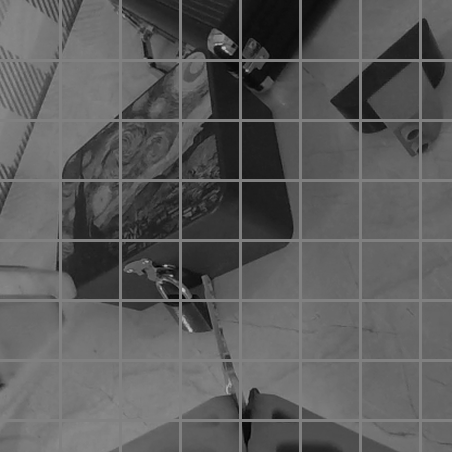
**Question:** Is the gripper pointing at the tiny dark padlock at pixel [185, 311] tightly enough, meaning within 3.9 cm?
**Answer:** No

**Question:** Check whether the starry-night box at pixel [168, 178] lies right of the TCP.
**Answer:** No

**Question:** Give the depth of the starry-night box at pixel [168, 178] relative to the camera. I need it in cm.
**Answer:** 26.3

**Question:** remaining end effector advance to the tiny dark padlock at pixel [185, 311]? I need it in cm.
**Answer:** 18.1

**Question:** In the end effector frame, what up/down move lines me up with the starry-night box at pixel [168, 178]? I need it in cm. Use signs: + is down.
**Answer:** -0.2

